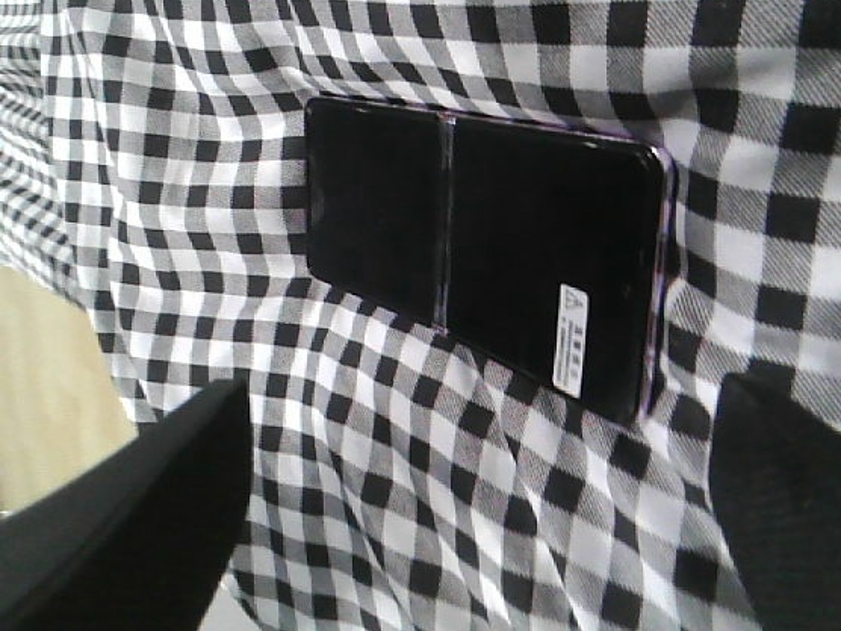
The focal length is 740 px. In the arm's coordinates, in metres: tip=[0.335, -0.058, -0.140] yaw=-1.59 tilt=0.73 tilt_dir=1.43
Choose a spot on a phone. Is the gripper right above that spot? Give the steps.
Phone: at (484, 254)
Where the gripper would land: (704, 308)
Error right in the image: about -0.074 m
Error up in the image: about -0.004 m
Image right, in the arm's axes = (cos(yaw), sin(yaw)) = (cos(-1.59), sin(-1.59)) = (-0.019, -1.000)
Image up, in the arm's axes = (-sin(yaw), cos(yaw)) = (1.000, -0.019)
Move = error right * image right + error up * image up = -0.074 * (-0.019, -1.000) + (-0.004) * (1.000, -0.019) = (-0.003, 0.074) m
New position = tip + move = (0.335, -0.058) + (-0.003, 0.074) = (0.332, 0.016) m
Distance to move = sqrt((-0.003)^2 + 0.074^2) = 0.074 m
Lined up (within 0.02 m)? 0.074 >= 0.02, so no
